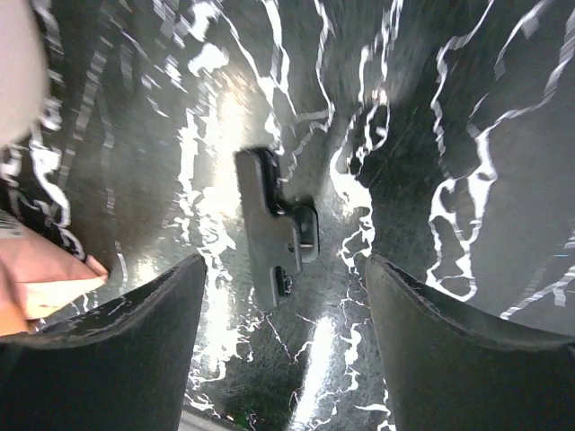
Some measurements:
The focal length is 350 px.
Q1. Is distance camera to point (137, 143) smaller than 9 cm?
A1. no

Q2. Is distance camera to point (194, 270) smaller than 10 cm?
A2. no

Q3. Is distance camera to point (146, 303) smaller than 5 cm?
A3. no

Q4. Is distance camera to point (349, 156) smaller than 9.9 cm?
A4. no

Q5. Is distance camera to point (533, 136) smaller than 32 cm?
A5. yes

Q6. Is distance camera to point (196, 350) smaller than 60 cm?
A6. yes

